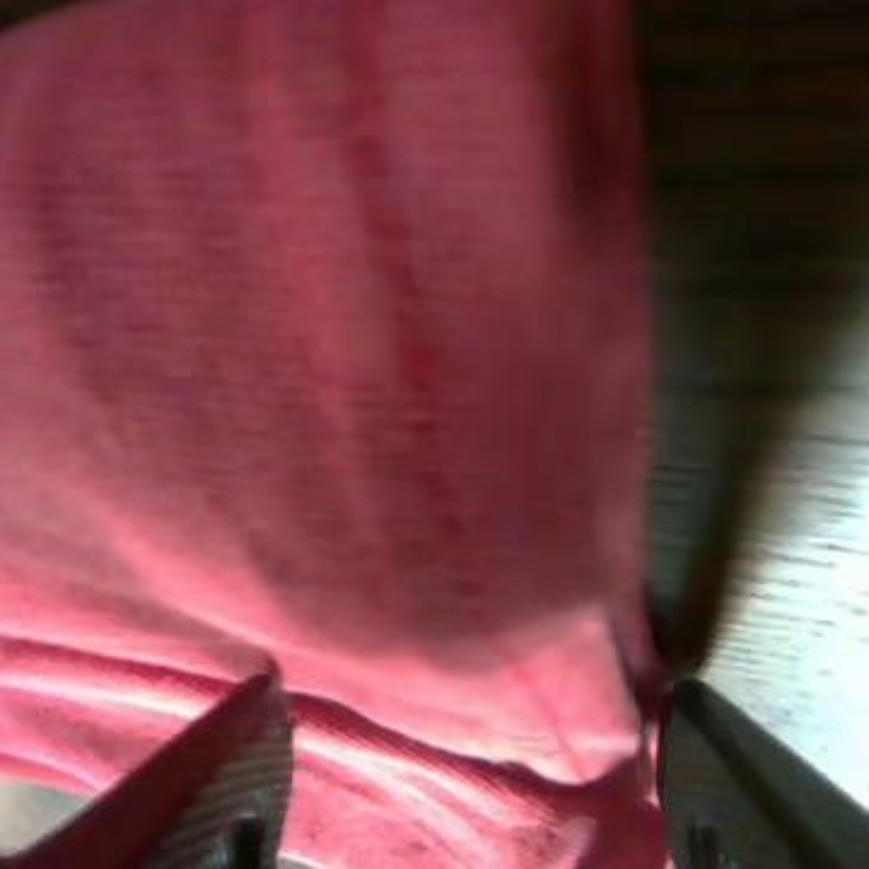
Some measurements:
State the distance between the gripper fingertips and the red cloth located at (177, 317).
6.1 centimeters
